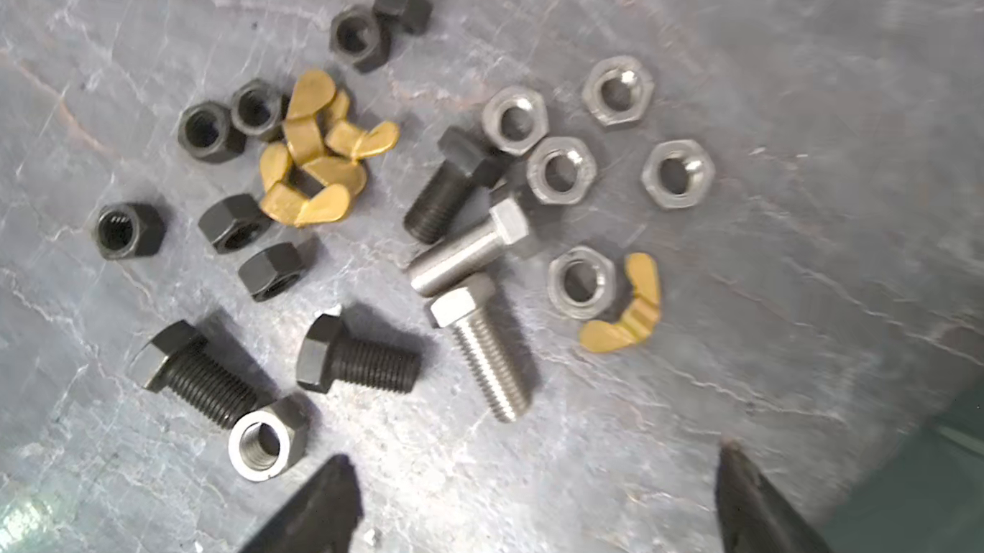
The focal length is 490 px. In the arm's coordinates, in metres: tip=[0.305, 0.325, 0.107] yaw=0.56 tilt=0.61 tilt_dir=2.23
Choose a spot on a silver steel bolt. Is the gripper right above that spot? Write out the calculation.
Silver steel bolt: pixel (458, 308)
Spot straight below the gripper: (553, 391)
Gap right in the picture ≈ -0.032 m
Gap up in the picture ≈ 0.030 m
Picture right, in the arm's axes = (cos(yaw), sin(yaw)) = (cos(0.56), sin(0.56)) = (0.847, 0.531)
Picture up, in the arm's axes = (-sin(yaw), cos(yaw)) = (-0.531, 0.847)
Move = gap right × picture right + gap up × picture up = -0.032 × (0.847, 0.531) + 0.030 × (-0.531, 0.847) = (-0.043, 0.008) m
Target = tip + move = (0.305, 0.325) + (-0.043, 0.008) = (0.262, 0.333) m
Length of the move = √((-0.043)² + 0.008²) = 0.044 m
Lined up (within 0.02 m)? 0.044 ≥ 0.02, so no
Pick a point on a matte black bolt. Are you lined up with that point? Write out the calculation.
Matte black bolt: pixel (473, 167)
Spot straight below the gripper: (553, 391)
Gap right in the picture ≈ -0.028 m
Gap up in the picture ≈ 0.076 m
Picture right, in the arm's axes = (cos(yaw), sin(yaw)) = (cos(0.56), sin(0.56)) = (0.847, 0.531)
Picture up, in the arm's axes = (-sin(yaw), cos(yaw)) = (-0.531, 0.847)
Move = gap right × picture right + gap up × picture up = -0.028 × (0.847, 0.531) + 0.076 × (-0.531, 0.847) = (-0.064, 0.050) m
Target = tip + move = (0.305, 0.325) + (-0.064, 0.050) = (0.241, 0.375) m
Length of the move = √((-0.064)² + 0.050²) = 0.081 m
Lined up (within 0.02 m)? 0.081 ≥ 0.02, so no
